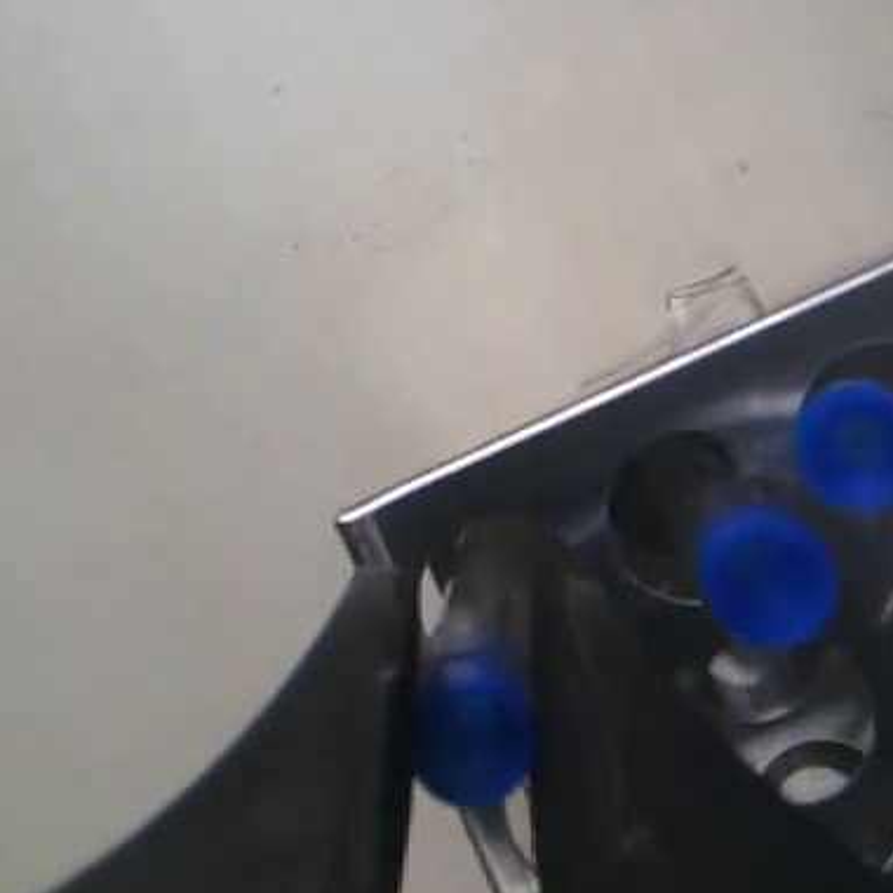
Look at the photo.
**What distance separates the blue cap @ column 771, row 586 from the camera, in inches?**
4.3 in.

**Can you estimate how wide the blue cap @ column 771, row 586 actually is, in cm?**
1.4 cm.

